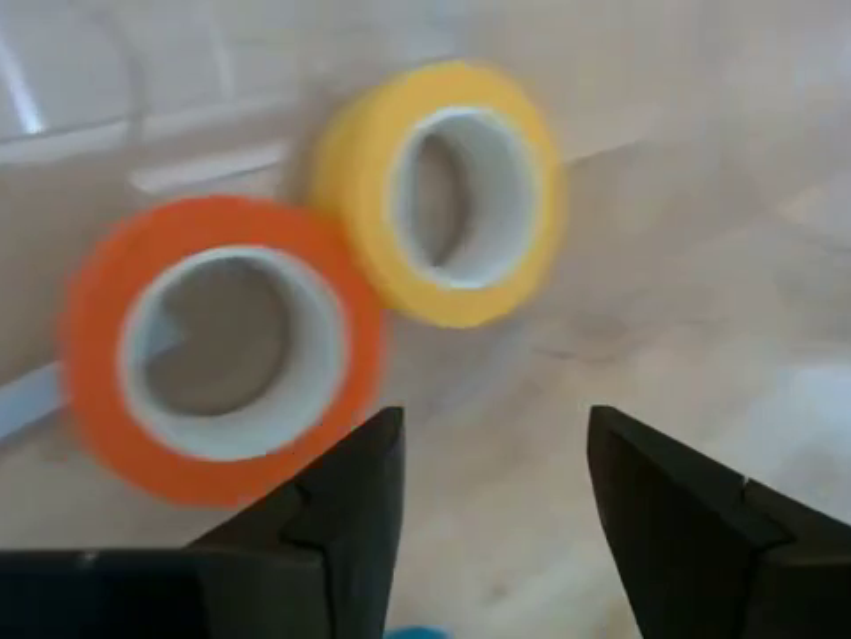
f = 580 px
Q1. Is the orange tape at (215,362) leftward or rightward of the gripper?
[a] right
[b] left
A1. [b] left

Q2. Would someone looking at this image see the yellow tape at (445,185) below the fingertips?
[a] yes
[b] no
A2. [b] no

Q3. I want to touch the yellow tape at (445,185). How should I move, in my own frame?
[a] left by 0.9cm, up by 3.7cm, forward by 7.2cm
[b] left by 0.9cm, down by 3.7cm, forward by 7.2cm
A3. [a] left by 0.9cm, up by 3.7cm, forward by 7.2cm

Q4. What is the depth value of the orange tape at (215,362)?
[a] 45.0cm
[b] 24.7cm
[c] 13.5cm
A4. [c] 13.5cm

